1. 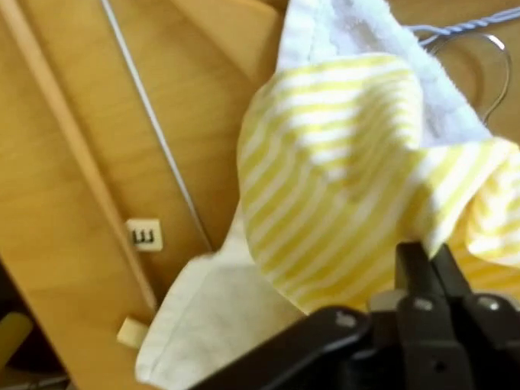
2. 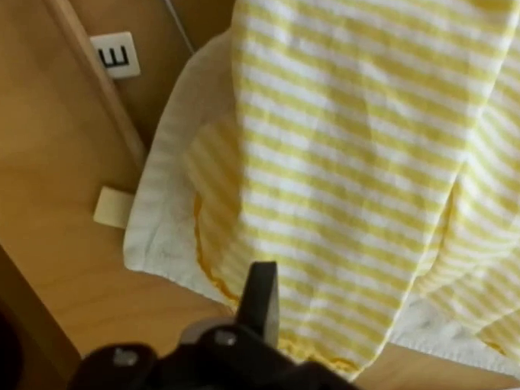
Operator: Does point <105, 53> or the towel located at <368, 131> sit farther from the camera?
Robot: point <105, 53>
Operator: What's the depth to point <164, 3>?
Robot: 0.255m
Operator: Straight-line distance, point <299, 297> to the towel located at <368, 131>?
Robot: 0.071m
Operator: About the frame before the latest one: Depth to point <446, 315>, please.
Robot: 0.118m
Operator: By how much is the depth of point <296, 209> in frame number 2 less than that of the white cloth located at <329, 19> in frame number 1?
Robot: 0.049m
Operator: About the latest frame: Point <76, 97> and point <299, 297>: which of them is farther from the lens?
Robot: point <76, 97>
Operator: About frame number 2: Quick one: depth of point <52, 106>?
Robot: 0.265m
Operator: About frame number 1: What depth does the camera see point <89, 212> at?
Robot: 0.322m
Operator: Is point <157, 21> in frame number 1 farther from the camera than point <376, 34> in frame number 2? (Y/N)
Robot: Y
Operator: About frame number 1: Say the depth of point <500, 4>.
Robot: 0.250m
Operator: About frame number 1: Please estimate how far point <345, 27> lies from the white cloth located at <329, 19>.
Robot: 0.008m
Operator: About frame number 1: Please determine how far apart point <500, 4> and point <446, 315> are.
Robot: 0.188m
